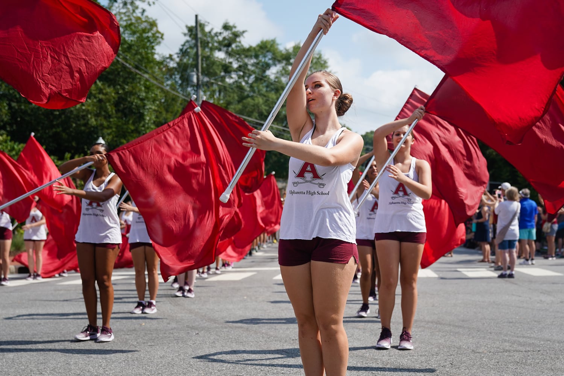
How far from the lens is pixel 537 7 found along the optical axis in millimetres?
4758

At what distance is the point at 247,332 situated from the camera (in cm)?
752

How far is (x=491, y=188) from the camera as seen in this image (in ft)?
207

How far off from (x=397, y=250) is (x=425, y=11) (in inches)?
99.6

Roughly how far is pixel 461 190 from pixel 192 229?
3.51 metres

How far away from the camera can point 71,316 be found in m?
8.98

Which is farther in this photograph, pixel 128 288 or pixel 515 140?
pixel 128 288

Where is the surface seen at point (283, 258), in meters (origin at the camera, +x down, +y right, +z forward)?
(0.44, 0.01, 3.99)

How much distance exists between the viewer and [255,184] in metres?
9.90

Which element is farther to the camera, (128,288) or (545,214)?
(545,214)

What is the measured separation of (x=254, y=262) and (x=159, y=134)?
1462 cm

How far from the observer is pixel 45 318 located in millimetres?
8805

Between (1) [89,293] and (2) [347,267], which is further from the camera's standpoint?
(1) [89,293]

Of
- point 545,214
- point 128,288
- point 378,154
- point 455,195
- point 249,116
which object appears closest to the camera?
point 378,154

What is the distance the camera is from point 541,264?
18.7 meters

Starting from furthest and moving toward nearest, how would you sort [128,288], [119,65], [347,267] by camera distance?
[119,65], [128,288], [347,267]

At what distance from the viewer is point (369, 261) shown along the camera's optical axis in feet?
29.0

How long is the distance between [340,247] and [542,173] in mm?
2766

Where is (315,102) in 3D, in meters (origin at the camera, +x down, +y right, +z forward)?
(-0.56, 0.22, 4.23)

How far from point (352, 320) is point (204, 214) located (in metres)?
2.50

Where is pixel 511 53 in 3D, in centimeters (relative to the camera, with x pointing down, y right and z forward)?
(-100, 171, 484)

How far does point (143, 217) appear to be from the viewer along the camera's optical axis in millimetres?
7289

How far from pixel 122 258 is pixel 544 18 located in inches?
451
